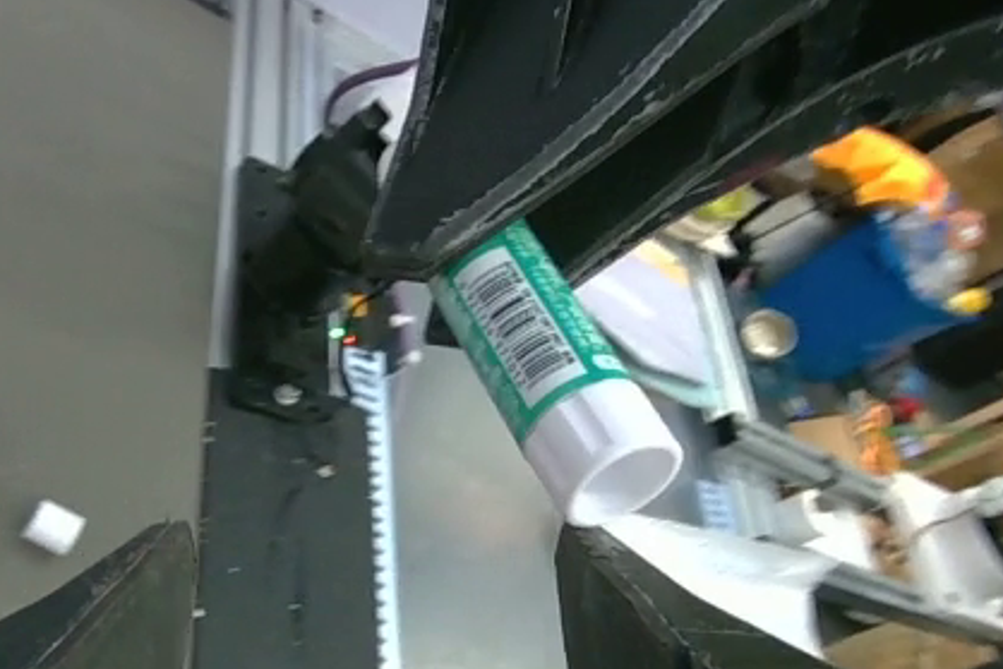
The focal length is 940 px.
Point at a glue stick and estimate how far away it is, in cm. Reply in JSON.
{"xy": [601, 447], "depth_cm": 12.5}
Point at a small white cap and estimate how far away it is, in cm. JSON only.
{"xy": [56, 528], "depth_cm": 44.0}
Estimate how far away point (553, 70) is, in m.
0.140
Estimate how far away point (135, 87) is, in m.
0.624
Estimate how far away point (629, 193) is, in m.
0.157
